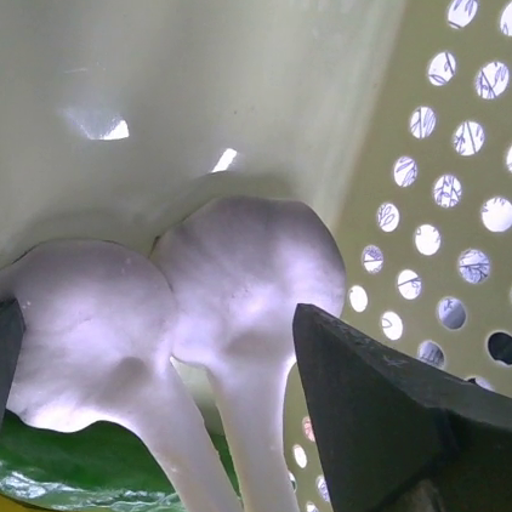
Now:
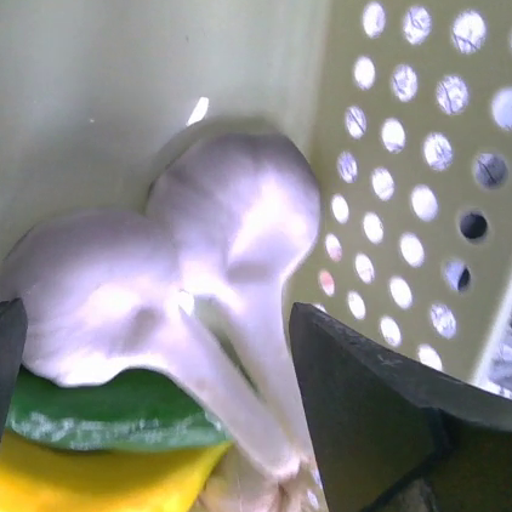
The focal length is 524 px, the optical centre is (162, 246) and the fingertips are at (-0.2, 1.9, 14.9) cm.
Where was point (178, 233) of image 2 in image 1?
[177, 293]
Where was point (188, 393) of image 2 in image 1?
[161, 466]
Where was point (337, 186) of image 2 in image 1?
[357, 267]
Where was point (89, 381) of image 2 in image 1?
[59, 426]
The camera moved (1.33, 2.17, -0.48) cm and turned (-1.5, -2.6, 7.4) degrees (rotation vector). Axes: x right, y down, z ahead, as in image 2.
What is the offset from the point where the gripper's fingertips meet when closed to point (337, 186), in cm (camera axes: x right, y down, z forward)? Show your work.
Match in image 1: (357, 267)
Lens distortion: small
Without the rotation = (357, 267) rotated by (1.5, 2.6, -7.4) degrees = (385, 226)
Parallax in x = 385 − 337 = 48 px
Pixels from centre = 385 − 162 = 223 px
Depth = (focal length × move right − pixels from centre × move ahead) / parallax = (524 × 1.33 − 223 × (-0.48)) / 48 = (696.92 − (-107.04)) / 48 = 803.96 / 48 = 16.7 cm
Right of the camera = (x − centre x) × depth / focal length = (337 − 162) × 16.7 / 524 = 5.6 cm
Down from the camera = (y − centre y) × depth / focal length = (186 − 246) × 16.7 / 524 = -1.9 cm
Offset = (right, down, depth) − fingertips = (5.6, -1.9, 16.7) − (-0.2, 1.9, 14.9) = (5.8, -3.8, 1.8) cm
Would the fingertips close on that exact spot? no
